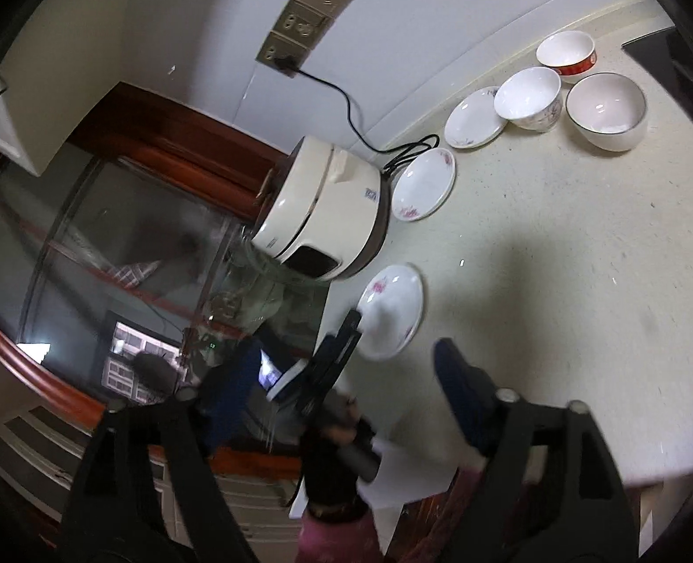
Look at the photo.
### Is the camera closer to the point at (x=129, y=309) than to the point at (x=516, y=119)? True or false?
false

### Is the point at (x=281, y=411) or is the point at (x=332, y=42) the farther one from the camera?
The point at (x=332, y=42) is the farther one.

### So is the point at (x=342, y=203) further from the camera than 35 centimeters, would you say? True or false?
true

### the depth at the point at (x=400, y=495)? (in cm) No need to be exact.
About 26 centimeters from the camera.

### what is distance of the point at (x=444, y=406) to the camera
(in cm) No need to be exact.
Roughly 28 centimeters.

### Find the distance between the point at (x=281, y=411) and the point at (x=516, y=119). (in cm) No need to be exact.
Somewhere around 46 centimeters.

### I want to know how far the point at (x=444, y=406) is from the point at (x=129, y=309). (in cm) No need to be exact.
Best guess: 75 centimeters.

